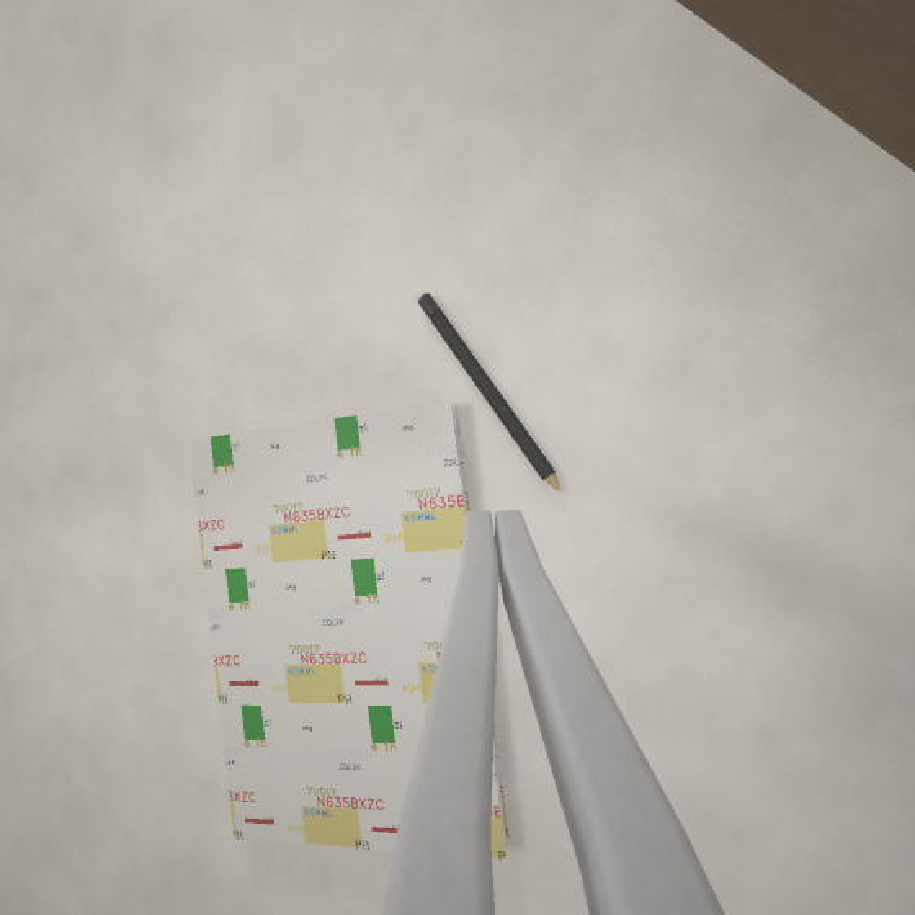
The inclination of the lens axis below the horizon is 77°.
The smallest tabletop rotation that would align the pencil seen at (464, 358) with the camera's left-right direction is 55°.
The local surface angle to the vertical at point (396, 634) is 90°.
